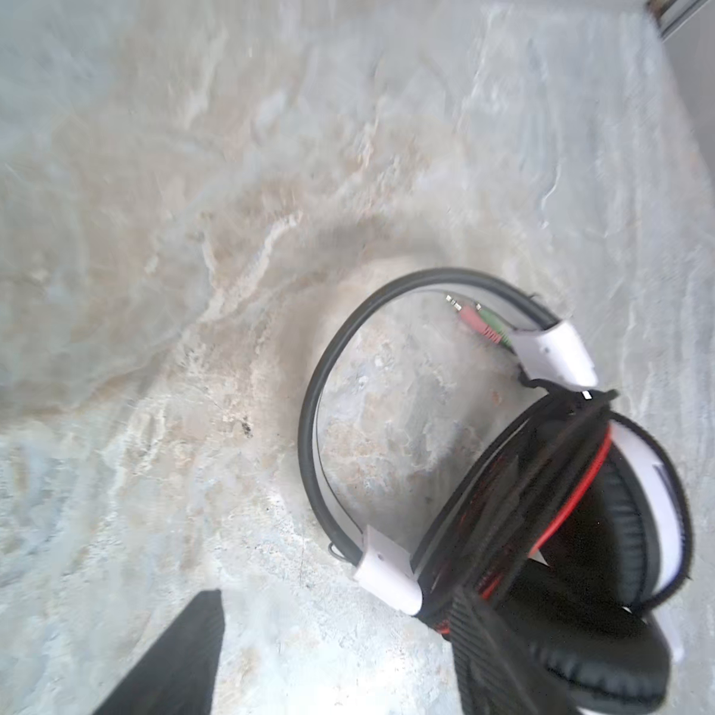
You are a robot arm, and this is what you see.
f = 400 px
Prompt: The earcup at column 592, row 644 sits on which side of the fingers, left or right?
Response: Right.

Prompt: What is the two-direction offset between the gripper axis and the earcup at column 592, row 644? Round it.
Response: 11 cm to the right / 9 cm down.

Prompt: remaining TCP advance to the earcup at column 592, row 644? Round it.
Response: Around 4 cm.

